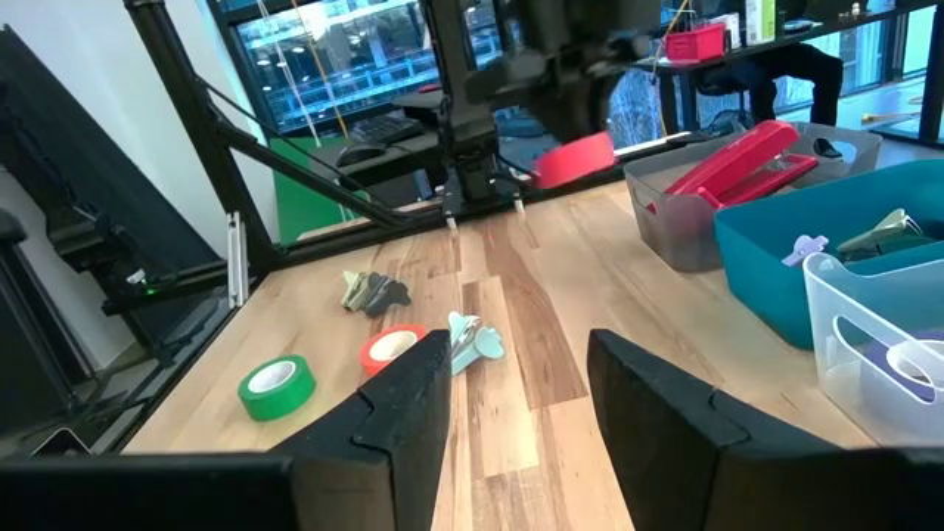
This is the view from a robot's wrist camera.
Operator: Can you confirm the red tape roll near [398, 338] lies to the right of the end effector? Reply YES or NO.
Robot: NO
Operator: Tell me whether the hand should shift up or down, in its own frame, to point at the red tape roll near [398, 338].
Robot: down
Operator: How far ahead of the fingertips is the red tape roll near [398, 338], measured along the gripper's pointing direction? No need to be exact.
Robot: 29 cm
